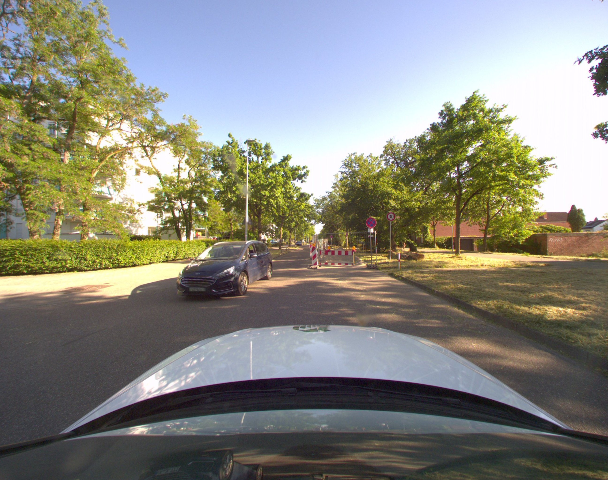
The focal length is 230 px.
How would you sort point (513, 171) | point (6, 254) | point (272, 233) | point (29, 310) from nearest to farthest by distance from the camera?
point (29, 310) < point (6, 254) < point (513, 171) < point (272, 233)

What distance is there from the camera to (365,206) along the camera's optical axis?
2099cm

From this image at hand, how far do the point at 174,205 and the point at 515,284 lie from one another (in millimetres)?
28998

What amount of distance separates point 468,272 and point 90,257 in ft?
57.9

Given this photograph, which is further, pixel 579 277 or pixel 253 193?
pixel 253 193

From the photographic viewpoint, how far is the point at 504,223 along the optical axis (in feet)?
81.8

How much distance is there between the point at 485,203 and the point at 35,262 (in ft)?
116

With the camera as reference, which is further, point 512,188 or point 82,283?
point 512,188

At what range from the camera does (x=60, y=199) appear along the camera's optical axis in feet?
42.1

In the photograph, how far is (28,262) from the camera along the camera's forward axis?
10127 millimetres

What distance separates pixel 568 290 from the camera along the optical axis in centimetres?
569

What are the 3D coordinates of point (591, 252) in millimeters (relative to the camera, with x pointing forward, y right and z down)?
(21442, 26680, 1295)

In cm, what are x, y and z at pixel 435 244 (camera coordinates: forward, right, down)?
(3431, 1922, 83)

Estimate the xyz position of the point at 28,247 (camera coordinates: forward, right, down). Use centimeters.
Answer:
(1012, -1244, 40)

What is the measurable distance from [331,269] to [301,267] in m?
2.36

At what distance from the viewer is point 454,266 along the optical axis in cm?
1229

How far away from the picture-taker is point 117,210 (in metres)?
18.8

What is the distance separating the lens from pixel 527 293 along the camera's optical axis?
18.4 ft

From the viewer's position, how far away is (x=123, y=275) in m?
10.7

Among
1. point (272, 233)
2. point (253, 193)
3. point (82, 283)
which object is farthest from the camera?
point (272, 233)

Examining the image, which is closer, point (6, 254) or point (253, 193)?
point (6, 254)

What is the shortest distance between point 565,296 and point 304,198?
31.5 metres

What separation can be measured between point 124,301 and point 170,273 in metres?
5.12
